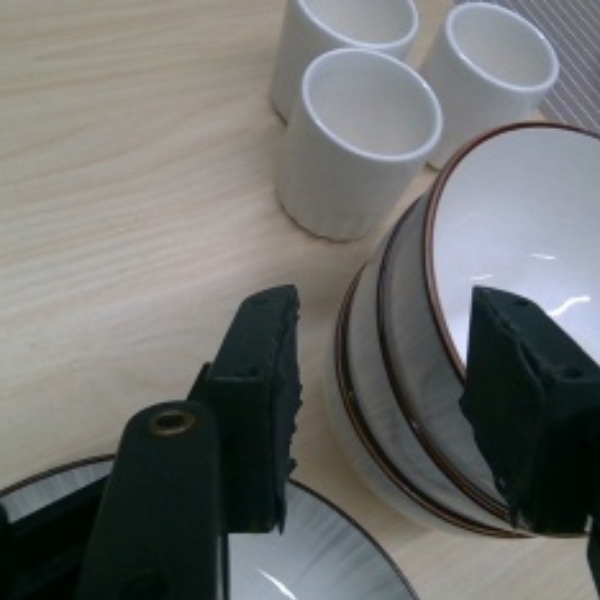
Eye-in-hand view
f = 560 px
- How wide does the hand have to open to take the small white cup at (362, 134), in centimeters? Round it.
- 6 cm
